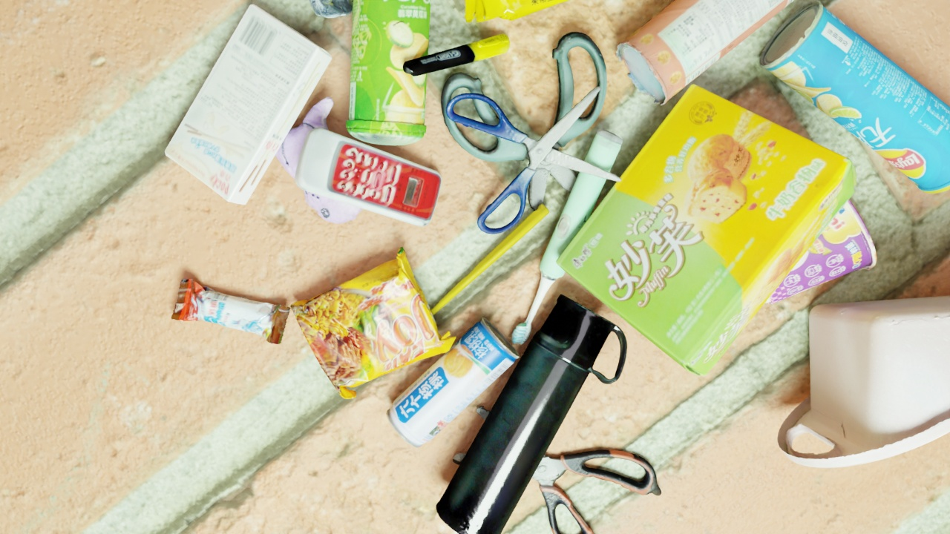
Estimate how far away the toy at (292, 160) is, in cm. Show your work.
Edges: (315, 104), (343, 223)
Physical size across the view ≈ 11.2 cm
Size in pixels = √((343 − 315)² + (223 − 104)²) = 122 px
Focal length ≈ 680 px
Distance from the camera = focal length × physical size / size in pixels = 680 × 11.2 / 122 = 62.4 cm
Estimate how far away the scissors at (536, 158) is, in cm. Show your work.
Edges: (478, 218), (618, 177)
Physical size across the view ≈ 13.4 cm
Size in pixels = √((618 − 478)² + (218 − 177)²) = 146 px
Distance from the camera = focal length × physical size / size in pixels = 680 × 13.4 / 146 = 62.4 cm
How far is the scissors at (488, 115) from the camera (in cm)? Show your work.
Edges: (584, 34), (478, 158)
Physical size across the view ≈ 15.3 cm
Size in pixels = √((584 − 478)² + (158 − 34)²) = 163 px
Distance from the camera = focal length × physical size / size in pixels = 680 × 15.3 / 163 = 63.8 cm
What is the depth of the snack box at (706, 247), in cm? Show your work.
Edges: (782, 126), (625, 321)
Physical size across the view ≈ 22.1 cm
Size in pixels = √((782 − 625)² + (321 − 126)²) = 250 px
Distance from the camera = focal length × physical size / size in pixels = 680 × 22.1 / 250 = 60.1 cm
